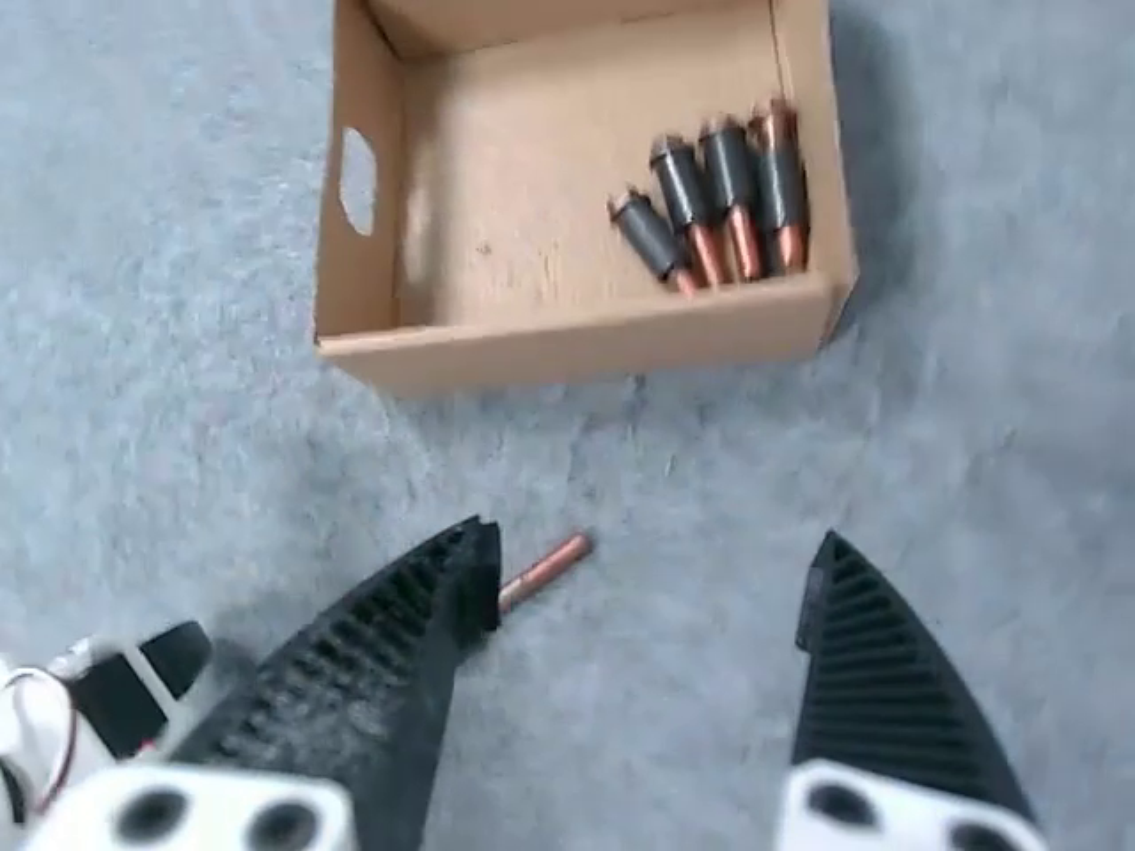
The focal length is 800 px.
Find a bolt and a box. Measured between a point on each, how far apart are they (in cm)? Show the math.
Bolt: pixel (541, 568), depth ≈ 31.4 cm
Box: pixel (568, 346), depth ≈ 29.2 cm
Offset in the image plane ≈ 8.5 cm
Depth offset = 31.4 - 29.2 = 2.2 cm
Total distance = sqrt(offset in the image plane^2 + depth offset^2) = sqrt(8.5^2 + 2.2^2) = 8.8 cm
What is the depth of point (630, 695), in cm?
30.0
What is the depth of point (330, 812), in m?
0.07
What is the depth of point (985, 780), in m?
0.08
